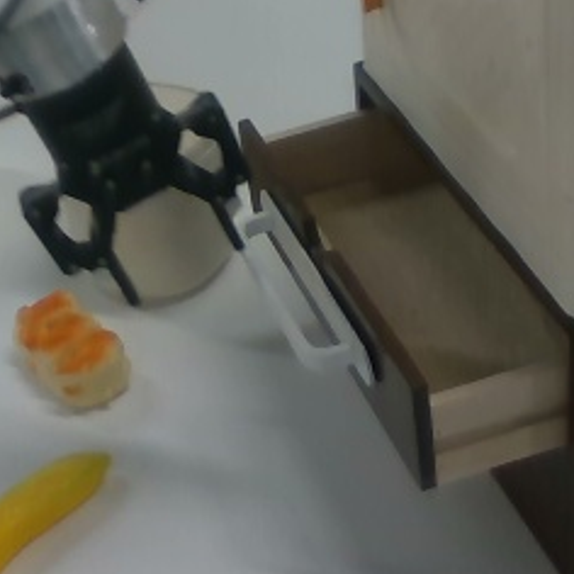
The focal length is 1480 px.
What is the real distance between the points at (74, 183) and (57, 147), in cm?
3.6
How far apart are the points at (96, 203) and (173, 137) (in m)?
0.064
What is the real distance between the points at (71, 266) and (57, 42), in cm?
16.8
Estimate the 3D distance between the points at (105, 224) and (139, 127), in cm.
7.5
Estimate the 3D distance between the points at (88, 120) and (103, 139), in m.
0.015
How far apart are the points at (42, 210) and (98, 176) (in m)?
0.041
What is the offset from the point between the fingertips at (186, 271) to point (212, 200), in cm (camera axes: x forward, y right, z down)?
-3.5, 1.7, -4.6
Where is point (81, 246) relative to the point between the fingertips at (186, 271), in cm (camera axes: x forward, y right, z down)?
-2.2, -6.7, -1.6
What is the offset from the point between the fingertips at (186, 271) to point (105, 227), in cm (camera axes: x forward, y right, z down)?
-4.8, -5.1, -2.9
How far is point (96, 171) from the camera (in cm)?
90.8
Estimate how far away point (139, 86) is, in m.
0.879
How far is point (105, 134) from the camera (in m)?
0.869
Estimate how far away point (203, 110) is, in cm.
91.2
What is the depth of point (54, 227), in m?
0.919
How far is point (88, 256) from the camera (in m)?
0.940
